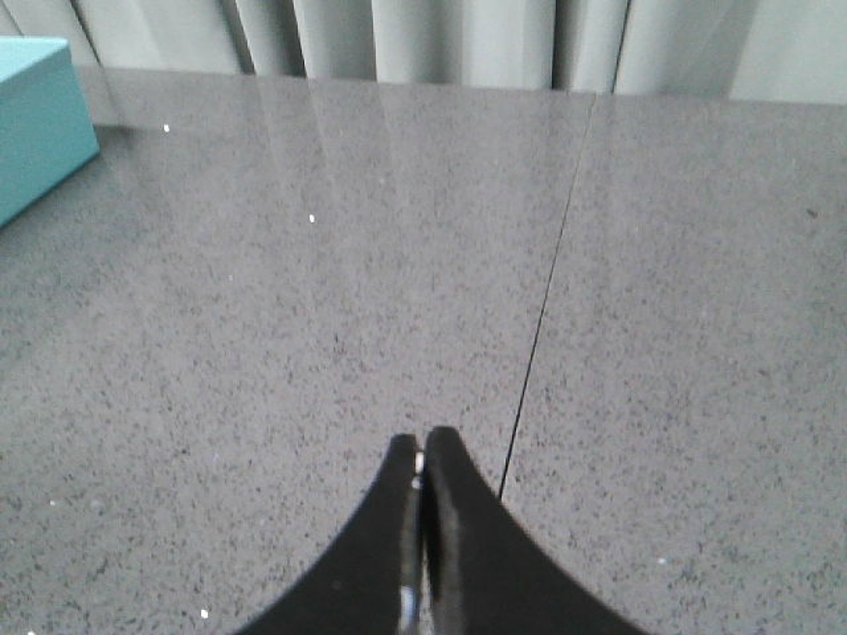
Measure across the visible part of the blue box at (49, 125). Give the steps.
True size: about 13.0 cm
Opposite edges: (49, 39), (49, 188)
Apparent size = 188 - 39 = 149 px
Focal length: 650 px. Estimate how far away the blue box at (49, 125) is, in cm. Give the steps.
Depth = focal length * true size / apparent size = 650 * 13.0 / 149 = 56.7 cm
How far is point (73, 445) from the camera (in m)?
0.35
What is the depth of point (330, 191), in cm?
53.6
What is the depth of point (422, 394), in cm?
36.2
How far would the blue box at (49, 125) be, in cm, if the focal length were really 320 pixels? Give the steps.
Depth = focal length * true size / apparent size = 320 * 13.0 / 149 = 27.9 cm
